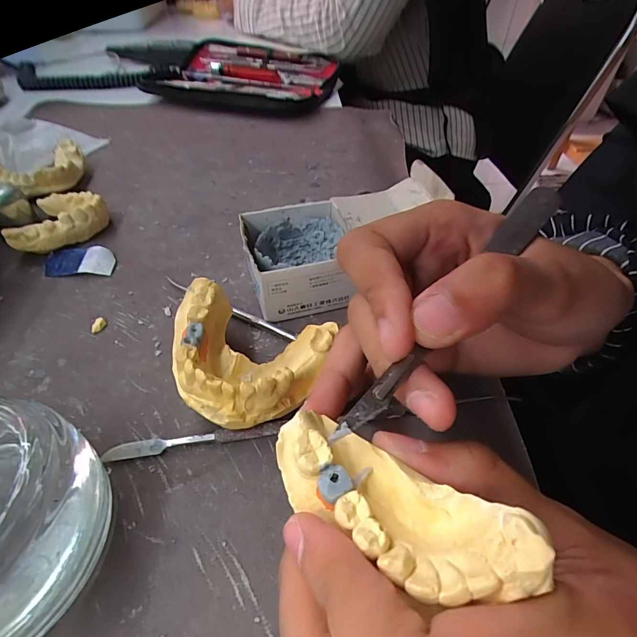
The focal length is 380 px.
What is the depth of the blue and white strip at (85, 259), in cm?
22.8
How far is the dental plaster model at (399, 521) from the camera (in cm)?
8.8
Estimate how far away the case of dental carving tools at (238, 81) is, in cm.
46.6
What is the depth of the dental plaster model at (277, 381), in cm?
16.3
